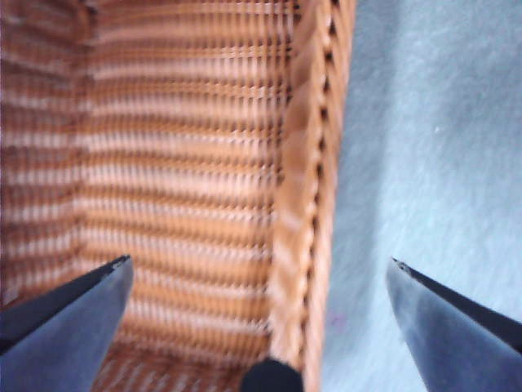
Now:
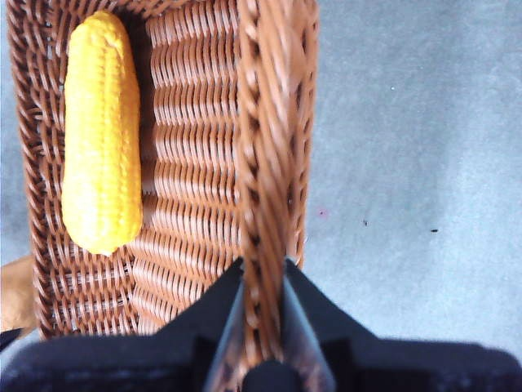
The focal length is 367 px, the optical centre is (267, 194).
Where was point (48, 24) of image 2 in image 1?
out of view
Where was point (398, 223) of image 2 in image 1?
hidden
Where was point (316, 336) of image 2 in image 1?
on the gripper
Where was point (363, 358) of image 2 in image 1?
on the gripper
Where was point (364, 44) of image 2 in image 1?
[384, 66]
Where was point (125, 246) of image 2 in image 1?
out of view
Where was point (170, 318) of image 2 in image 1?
out of view
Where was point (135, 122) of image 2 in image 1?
out of view
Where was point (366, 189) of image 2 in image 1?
hidden
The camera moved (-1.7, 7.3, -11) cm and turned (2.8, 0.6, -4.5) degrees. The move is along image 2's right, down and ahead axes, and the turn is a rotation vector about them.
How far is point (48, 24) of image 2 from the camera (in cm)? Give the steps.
In image 1: out of view, so can't triangulate
Depth ≈ 23.0 cm
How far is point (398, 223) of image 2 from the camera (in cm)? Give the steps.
In image 1: hidden, so can't triangulate
Depth ≈ 31.1 cm
